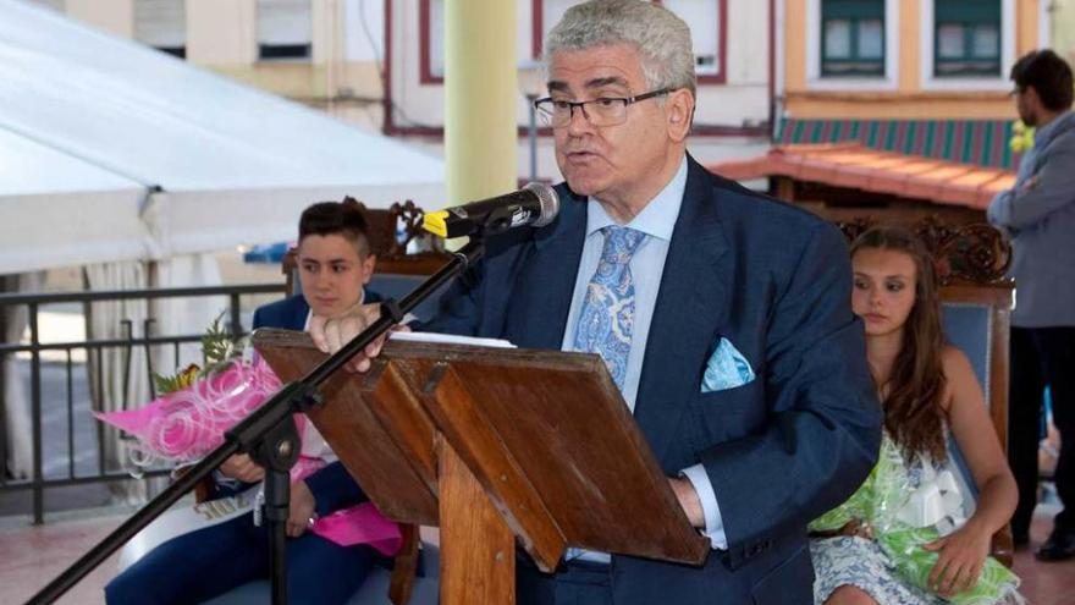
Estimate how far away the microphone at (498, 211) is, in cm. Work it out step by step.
Edges: (421, 221), (559, 201)
Physical span across the line of sight ≈ 18.8 cm
Span in pixels = √((559 − 421)² + (221 − 201)²) = 139 px
Focal length ≈ 2730 px
Depth = focal length × physical span / span in pixels = 2730 × 18.8 / 139 = 369.2 cm
